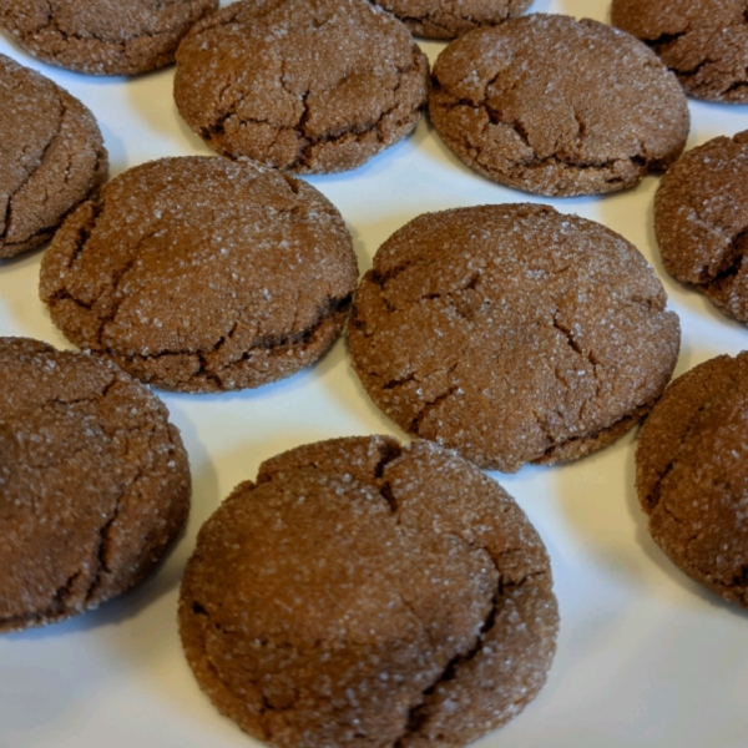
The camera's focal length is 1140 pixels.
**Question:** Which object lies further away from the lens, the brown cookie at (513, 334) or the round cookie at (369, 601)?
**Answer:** the brown cookie

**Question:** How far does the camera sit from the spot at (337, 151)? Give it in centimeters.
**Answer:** approximately 27.0 cm

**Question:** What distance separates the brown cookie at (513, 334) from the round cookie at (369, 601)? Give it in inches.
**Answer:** approximately 2.7 in

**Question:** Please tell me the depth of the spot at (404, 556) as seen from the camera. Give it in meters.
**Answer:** approximately 0.211 m

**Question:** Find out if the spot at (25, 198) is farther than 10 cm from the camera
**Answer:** yes

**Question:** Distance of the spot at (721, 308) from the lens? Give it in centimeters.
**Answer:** approximately 26.5 cm

